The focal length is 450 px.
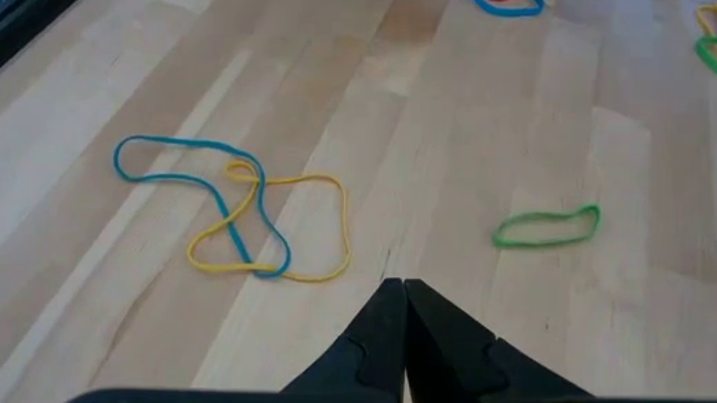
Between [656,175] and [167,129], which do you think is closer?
[167,129]

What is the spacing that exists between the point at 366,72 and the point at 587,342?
0.807ft

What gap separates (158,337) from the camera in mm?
236

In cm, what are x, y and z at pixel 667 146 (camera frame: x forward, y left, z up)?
(35.2, -23.9, 4.2)

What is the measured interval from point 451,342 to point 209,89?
1.018ft

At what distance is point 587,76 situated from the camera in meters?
0.385

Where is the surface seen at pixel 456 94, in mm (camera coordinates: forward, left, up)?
(358, -77, 84)

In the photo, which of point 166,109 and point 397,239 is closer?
point 397,239

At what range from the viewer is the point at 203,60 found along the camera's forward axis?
0.349 meters

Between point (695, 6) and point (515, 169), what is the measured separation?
0.309m

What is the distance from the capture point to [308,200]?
292mm

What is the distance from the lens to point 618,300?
0.278m

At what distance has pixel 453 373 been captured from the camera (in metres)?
0.064

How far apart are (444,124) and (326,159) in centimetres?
9.5

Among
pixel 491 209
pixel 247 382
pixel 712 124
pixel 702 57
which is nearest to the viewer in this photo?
pixel 247 382

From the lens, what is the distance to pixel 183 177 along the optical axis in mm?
290

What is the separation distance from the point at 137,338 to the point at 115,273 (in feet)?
0.140

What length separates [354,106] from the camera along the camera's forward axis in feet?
1.114

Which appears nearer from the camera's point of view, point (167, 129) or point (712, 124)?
point (167, 129)

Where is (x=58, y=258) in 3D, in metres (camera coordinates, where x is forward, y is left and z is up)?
(0.253, 0.175, -0.033)

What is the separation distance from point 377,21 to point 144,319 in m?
0.302

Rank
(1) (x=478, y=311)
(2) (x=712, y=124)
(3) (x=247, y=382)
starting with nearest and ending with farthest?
(3) (x=247, y=382) < (1) (x=478, y=311) < (2) (x=712, y=124)

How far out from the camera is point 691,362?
10.31 inches
